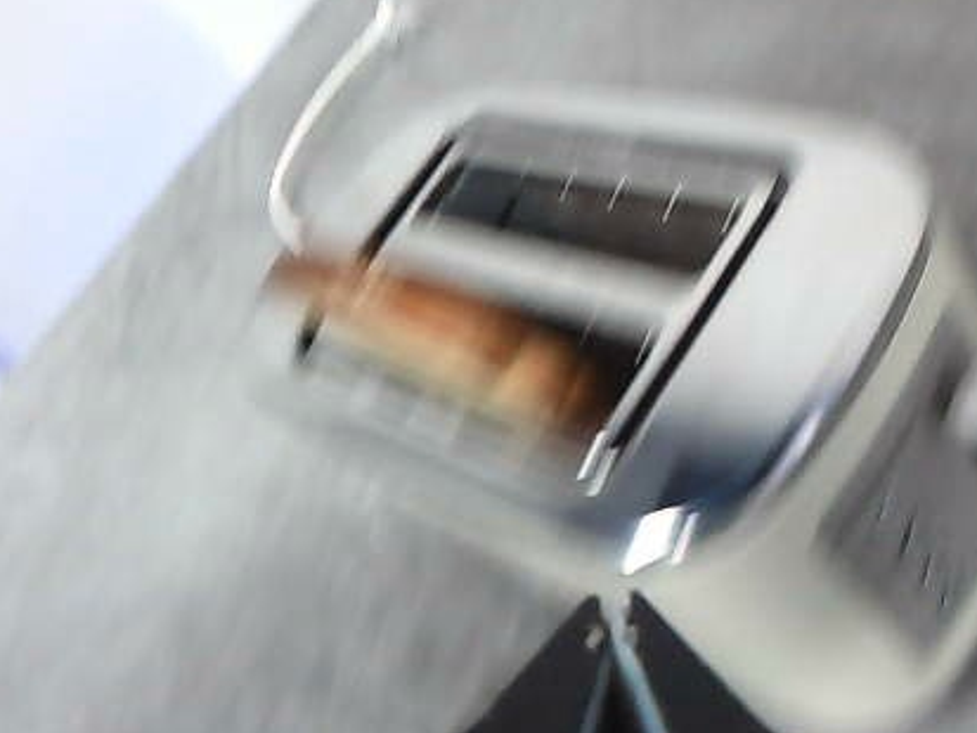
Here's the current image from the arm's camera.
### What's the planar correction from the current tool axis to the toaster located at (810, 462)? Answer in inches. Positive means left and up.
(-1.8, -1.2)

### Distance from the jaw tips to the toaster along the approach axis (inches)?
5.2

